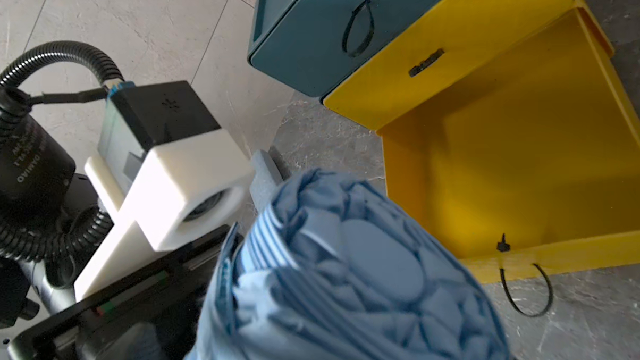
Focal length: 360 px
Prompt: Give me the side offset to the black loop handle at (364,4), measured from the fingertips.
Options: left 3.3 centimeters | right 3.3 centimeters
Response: right 3.3 centimeters

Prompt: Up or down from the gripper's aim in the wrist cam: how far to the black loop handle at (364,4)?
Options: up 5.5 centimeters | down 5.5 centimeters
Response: up 5.5 centimeters

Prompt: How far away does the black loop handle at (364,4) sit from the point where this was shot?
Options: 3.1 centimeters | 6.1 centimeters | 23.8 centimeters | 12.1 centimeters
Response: 23.8 centimeters

